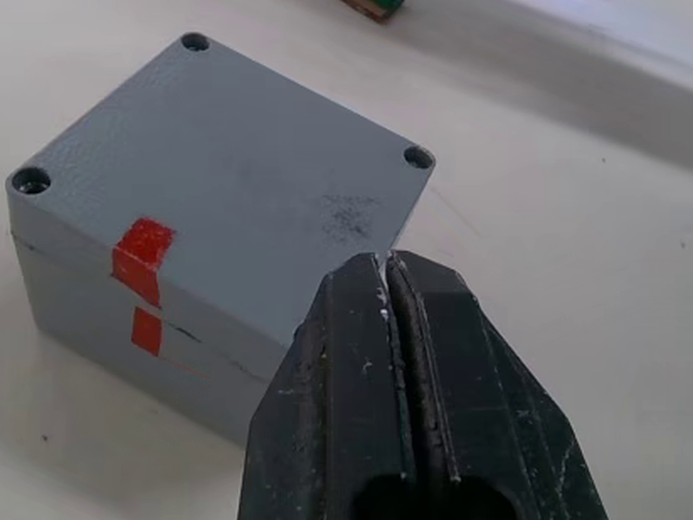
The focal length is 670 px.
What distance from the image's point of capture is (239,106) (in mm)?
163

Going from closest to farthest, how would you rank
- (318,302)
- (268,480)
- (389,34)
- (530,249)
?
(268,480) < (318,302) < (530,249) < (389,34)

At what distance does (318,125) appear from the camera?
0.17 metres

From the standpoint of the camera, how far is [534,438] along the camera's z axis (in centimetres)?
6.4

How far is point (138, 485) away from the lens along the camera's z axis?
6.22 inches

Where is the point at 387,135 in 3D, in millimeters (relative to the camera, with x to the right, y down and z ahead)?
(11, -33, 172)

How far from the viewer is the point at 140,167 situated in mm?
143

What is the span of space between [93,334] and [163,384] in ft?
0.07

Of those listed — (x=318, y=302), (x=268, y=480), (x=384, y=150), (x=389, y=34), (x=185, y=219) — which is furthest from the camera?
(x=389, y=34)

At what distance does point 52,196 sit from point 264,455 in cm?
9.2

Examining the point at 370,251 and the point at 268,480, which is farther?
the point at 370,251

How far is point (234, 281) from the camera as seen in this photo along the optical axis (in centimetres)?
13.2

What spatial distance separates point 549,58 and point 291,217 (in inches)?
8.91

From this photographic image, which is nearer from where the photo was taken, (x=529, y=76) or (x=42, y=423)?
(x=42, y=423)

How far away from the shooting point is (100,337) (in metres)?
0.16

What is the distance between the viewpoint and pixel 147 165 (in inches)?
5.64

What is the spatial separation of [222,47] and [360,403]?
0.14 m

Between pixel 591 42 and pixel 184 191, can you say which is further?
pixel 591 42

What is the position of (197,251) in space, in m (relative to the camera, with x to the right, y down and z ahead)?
(-0.030, -0.002, 0.134)

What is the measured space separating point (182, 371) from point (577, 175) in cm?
19.0

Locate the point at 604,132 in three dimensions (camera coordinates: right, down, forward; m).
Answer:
(0.116, -0.058, 0.299)

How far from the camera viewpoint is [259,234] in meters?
0.14

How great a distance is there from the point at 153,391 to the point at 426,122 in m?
0.16
